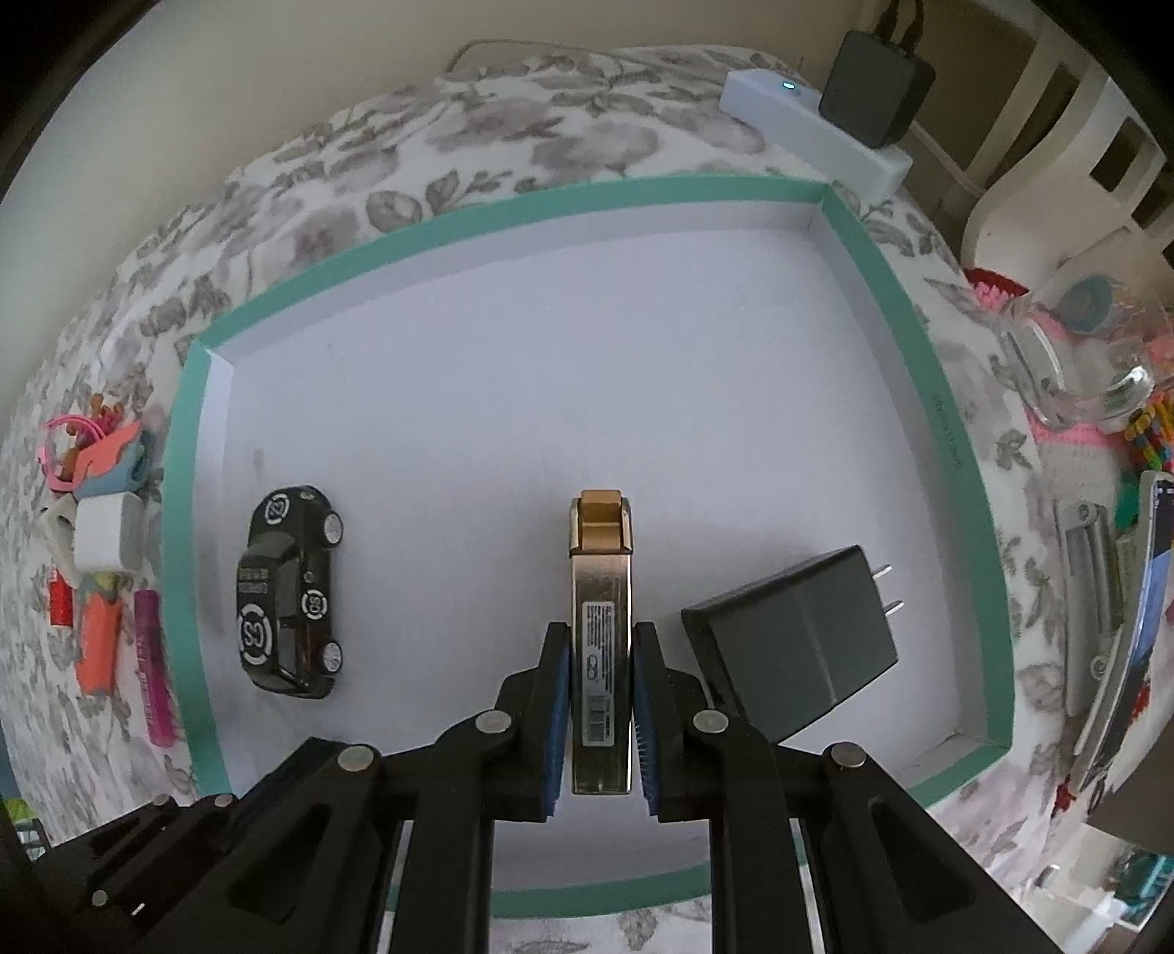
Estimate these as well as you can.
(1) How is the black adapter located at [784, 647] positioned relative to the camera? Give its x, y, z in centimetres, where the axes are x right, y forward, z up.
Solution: [4.7, 10.1, -3.2]
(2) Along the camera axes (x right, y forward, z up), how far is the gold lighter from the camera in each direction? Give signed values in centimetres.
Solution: [0.2, 11.8, 0.1]
